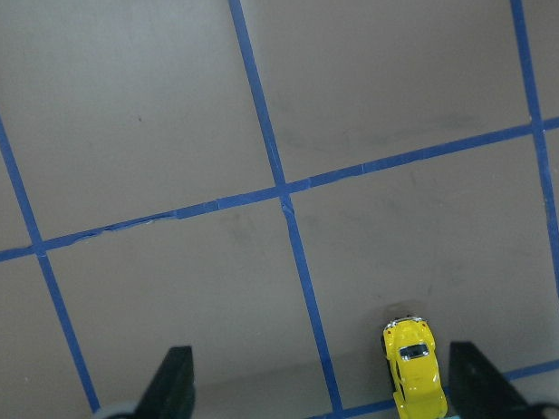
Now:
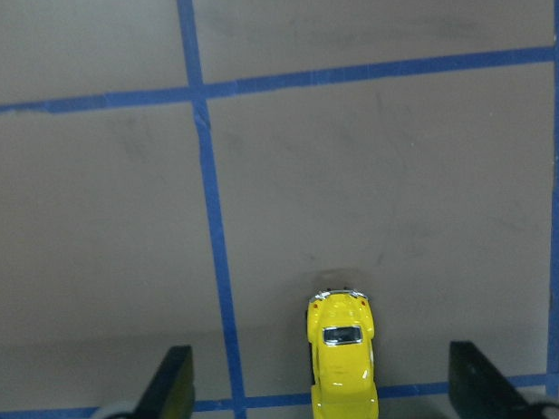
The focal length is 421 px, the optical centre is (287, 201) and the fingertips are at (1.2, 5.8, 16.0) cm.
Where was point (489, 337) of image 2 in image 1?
[518, 336]
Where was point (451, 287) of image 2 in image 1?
[485, 304]
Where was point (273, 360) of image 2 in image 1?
[361, 377]
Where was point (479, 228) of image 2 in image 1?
[498, 257]
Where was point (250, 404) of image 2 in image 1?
[348, 414]
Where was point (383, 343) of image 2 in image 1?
[442, 352]
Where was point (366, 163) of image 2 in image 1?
[410, 223]
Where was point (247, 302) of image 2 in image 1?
[336, 336]
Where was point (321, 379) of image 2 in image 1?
[403, 386]
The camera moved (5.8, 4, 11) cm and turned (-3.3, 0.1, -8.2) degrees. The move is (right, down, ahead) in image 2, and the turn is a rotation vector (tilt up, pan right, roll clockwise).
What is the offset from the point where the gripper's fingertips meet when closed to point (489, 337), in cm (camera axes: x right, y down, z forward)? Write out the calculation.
Same point in image 1: (518, 336)
Lens distortion: small
With the camera's turn undone = (518, 336) rotated by (3.3, -0.1, 8.2) degrees = (493, 340)
Parallax in x = 493 - 489 = 4 px, too small to triangulate
Estimated depth ~ 31.1 cm
Right of the camera = (x - centre x) * depth / focal length = (489 - 287) * 31.1 / 421 = 14.9 cm
Down from the camera = (y - centre y) * depth / focal length = (337 - 201) * 31.1 / 421 = 10.0 cm
From the fingertips = (right, down, depth) - fingertips = (14.9, 10.0, 31.1) - (1.2, 5.8, 16.0) = (13.7, 4.2, 15.1) cm
Is that point where the fingertips would close? no
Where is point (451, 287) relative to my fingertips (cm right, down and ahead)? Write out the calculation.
Same point in image 1: (485, 304)
Lens distortion: small
With the camera's turn undone = (485, 304) rotated by (3.3, -0.1, 8.2) degrees = (467, 305)
Parallax in y = 305 - 287 = 18 px
Pixels from centre = 305 - 201 = 104 px
Depth = (focal length * move down - pixels from centre * move ahead) / parallax = (421 * 4 - 104 * 11) / 18 = (1684 - 1144) / 18 = 540 / 18 = 30.0 cm
Right of the camera = (x - centre x) * depth / focal length = (451 - 287) * 30.0 / 421 = 11.7 cm
Down from the camera = (y - centre y) * depth / focal length = (287 - 201) * 30.0 / 421 = 6.1 cm
From the fingertips = (right, down, depth) - fingertips = (11.7, 6.1, 30.0) - (1.2, 5.8, 16.0) = (10.5, 0.3, 14.0) cm
Is that point where the fingertips would close? no
